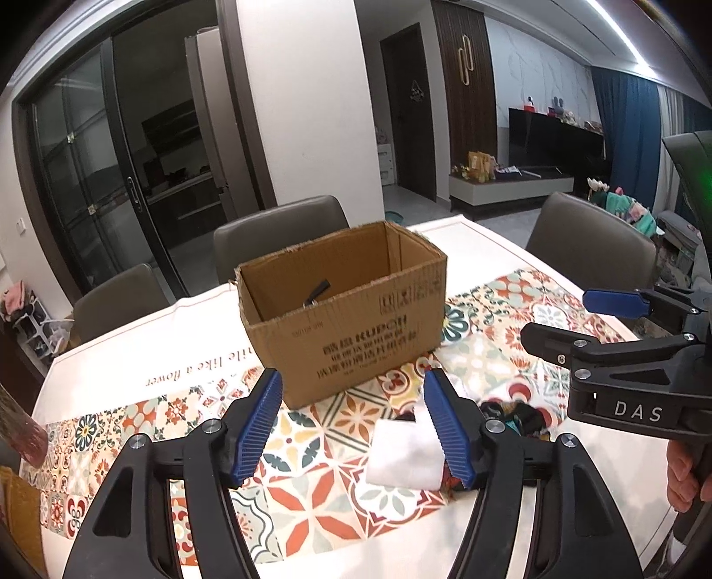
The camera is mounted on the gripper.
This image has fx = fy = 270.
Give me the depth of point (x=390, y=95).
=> 9.0 ft
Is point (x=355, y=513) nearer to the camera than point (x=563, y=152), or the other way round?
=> point (x=355, y=513)
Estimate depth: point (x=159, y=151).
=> 7.8 ft
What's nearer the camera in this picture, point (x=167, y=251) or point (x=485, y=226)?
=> point (x=167, y=251)
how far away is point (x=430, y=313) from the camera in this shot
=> 1.1 ft
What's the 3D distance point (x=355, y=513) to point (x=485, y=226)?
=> 8.2 ft
